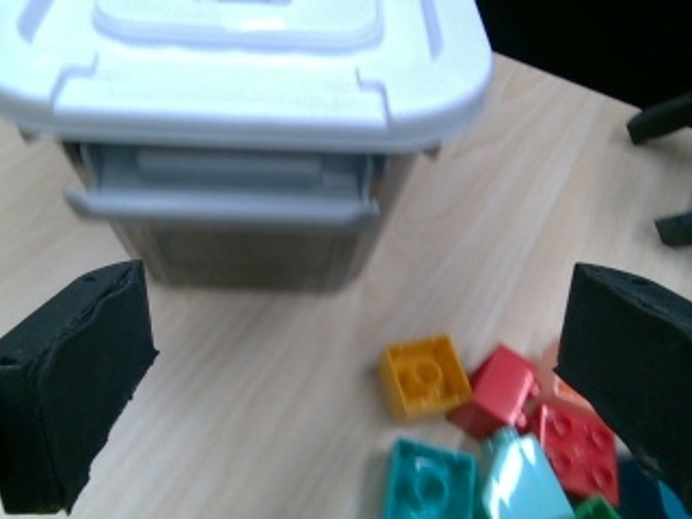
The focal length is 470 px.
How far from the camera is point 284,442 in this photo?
0.681 ft

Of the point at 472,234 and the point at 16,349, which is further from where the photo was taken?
the point at 472,234

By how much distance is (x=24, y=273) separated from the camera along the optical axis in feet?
0.779

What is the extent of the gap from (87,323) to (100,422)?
0.016 metres

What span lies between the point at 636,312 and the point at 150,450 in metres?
0.193

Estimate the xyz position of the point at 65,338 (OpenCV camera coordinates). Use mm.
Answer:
(-39, 11, 63)

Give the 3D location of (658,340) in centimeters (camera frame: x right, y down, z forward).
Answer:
(4.6, 1.2, 7.3)

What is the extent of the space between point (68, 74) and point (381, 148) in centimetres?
9.5

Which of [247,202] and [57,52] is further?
[247,202]

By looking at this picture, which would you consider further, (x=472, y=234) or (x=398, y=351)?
(x=472, y=234)

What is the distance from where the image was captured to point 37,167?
0.281 m

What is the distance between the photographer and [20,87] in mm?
126

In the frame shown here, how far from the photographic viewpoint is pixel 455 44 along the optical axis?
15.5 centimetres

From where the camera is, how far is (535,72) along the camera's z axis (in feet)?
1.346

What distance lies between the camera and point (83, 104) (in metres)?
0.127

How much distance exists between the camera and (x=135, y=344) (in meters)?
0.083

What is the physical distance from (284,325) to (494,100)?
0.259 meters
